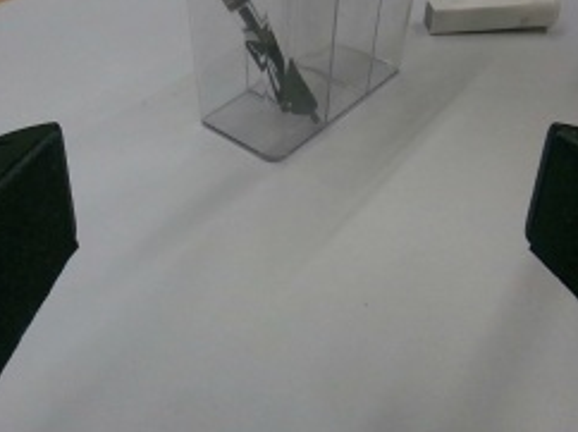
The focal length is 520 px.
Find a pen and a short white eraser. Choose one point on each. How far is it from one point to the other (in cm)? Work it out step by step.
Pen: at (292, 91), depth ≈ 25.0 cm
Short white eraser: at (517, 10), depth ≈ 36.2 cm
Gap in the image plane ≈ 18.0 cm
Depth gap = 36.2 − 25.0 = 11.2 cm
Distance = √(gap in the image plane² + depth gap²) = √(18.0² + 11.2²) = 21.2 cm
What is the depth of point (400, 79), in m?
0.33
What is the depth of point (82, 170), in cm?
26.8
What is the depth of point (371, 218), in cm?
23.9
